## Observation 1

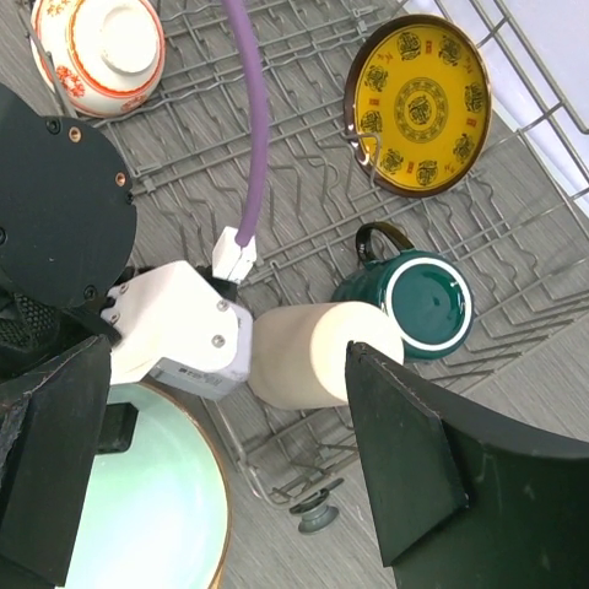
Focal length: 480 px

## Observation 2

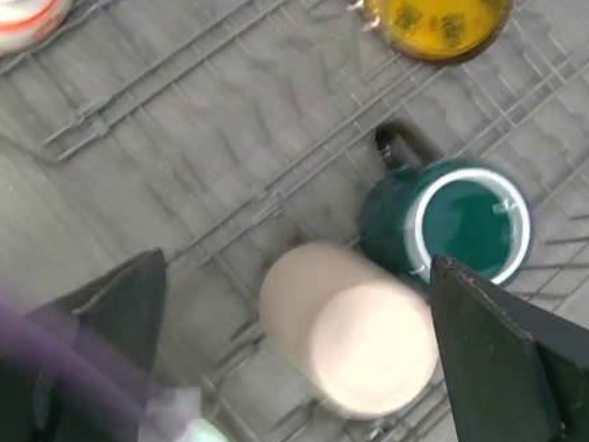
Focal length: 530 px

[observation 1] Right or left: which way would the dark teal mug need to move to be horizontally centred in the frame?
left
